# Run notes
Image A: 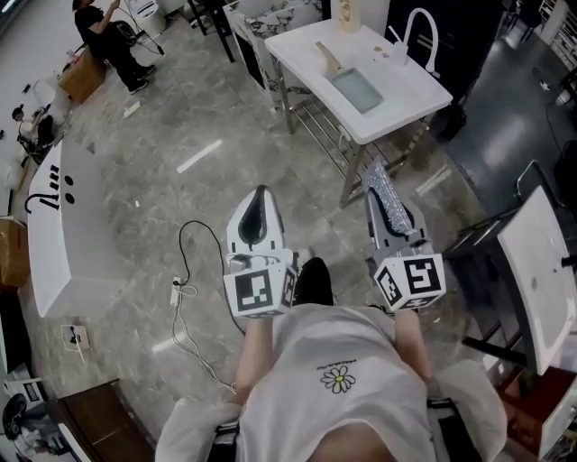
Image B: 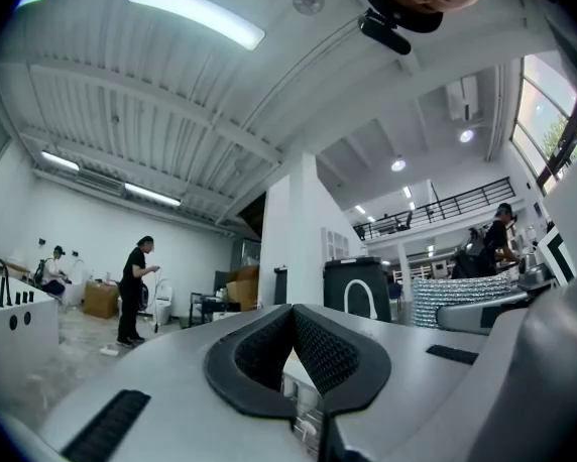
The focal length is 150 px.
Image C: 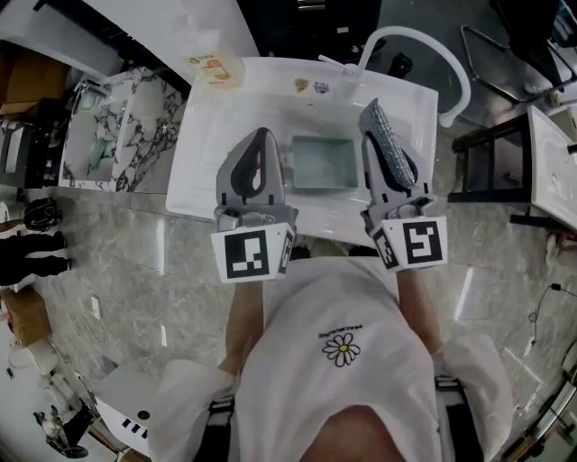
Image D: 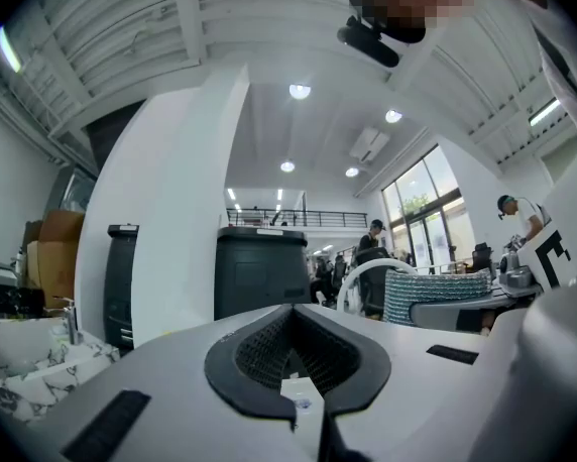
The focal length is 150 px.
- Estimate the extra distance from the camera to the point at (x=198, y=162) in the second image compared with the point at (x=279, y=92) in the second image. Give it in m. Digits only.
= 0.92
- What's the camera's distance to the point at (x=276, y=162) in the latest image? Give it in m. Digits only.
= 5.87
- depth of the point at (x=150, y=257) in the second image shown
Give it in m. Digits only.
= 2.93
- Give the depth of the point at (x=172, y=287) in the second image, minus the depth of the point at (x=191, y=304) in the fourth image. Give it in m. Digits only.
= 2.76
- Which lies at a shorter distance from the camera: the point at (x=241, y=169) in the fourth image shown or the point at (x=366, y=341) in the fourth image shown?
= point at (x=366, y=341) in the fourth image shown
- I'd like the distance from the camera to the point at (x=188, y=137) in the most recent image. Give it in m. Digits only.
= 0.49
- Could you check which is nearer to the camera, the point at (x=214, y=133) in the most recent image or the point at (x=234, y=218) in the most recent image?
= point at (x=214, y=133) in the most recent image
